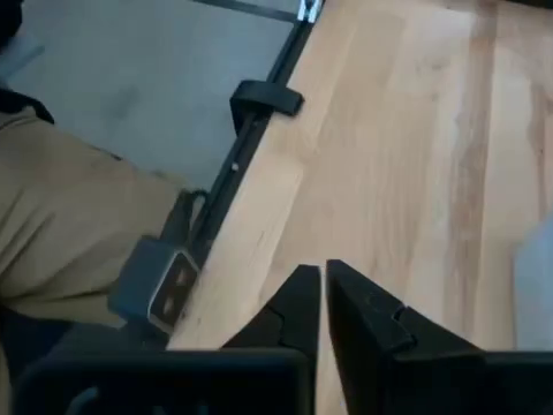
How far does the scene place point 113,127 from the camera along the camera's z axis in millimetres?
1345

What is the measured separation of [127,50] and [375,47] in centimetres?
145.8

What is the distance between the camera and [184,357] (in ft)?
0.117

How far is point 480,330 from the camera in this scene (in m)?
0.237

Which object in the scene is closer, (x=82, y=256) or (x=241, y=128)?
(x=241, y=128)

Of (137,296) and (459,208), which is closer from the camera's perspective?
(137,296)

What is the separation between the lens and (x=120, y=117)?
1365 millimetres

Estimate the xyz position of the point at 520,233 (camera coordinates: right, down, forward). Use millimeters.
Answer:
(180, 19, 270)

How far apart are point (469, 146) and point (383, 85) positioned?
95 millimetres

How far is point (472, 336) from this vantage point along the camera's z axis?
0.235m

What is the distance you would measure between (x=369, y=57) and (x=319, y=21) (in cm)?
7.2

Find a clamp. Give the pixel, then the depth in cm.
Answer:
[250,110], 33.2 cm

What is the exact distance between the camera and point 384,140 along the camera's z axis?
313mm

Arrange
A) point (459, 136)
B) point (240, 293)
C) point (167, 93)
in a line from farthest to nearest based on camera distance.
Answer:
point (167, 93) → point (459, 136) → point (240, 293)

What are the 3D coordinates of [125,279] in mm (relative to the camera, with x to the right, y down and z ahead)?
(-81, 39, 203)

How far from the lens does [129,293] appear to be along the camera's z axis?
0.199m

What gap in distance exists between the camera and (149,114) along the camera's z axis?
1.368 metres

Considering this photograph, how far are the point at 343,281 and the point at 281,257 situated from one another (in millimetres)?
177
